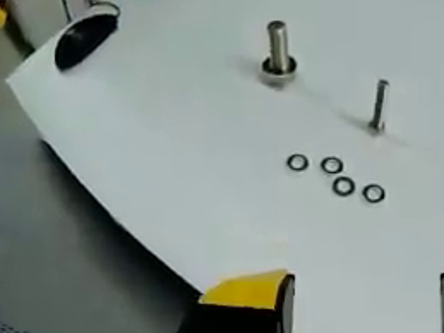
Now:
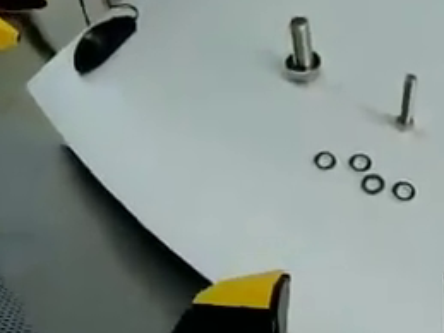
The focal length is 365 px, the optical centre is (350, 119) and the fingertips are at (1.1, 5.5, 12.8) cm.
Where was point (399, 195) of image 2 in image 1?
[369, 197]
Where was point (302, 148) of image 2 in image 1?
[276, 150]
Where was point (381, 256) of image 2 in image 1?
[353, 258]
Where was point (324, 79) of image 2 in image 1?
[300, 83]
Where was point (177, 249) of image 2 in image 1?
[153, 250]
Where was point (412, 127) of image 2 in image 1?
[384, 132]
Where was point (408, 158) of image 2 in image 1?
[380, 163]
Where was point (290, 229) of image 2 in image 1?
[263, 230]
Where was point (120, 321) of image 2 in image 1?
[101, 322]
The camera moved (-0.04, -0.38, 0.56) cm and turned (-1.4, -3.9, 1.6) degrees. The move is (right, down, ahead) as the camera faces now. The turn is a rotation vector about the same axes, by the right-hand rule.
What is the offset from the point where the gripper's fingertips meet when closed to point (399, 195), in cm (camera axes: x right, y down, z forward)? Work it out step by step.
In image 1: (369, 197)
Lens distortion: small
Without the rotation = (369, 197) rotated by (1.4, 3.9, -1.6) degrees = (396, 187)
Shift in y = 187 - 195 = -8 px, too small to triangulate
Depth by eye ≈ 28.6 cm
Right of the camera ≈ 3.9 cm
Down from the camera ≈ 6.1 cm
Offset = (right, down, depth) - fingertips = (3.9, 6.1, 28.6) - (1.1, 5.5, 12.8) = (2.8, 0.6, 15.8) cm
Is that point where the fingertips would close? no
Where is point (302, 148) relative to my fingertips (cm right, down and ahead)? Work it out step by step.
In image 1: (276, 150)
Lens distortion: small
Without the rotation = (276, 150) rotated by (1.4, 3.9, -1.6) degrees = (302, 142)
Shift in y = 142 - 148 = -6 px, too small to triangulate
Depth by eye ≈ 31.7 cm
Right of the camera = (x - centre x) × depth / focal length = (302 - 350) × 31.7 / 365 = -4.2 cm
Down from the camera = (y - centre y) × depth / focal length = (148 - 119) × 31.7 / 365 = 2.5 cm
Offset = (right, down, depth) - fingertips = (-4.2, 2.5, 31.7) - (1.1, 5.5, 12.8) = (-5.3, -3.0, 18.9) cm
Is that point where the fingertips would close? no
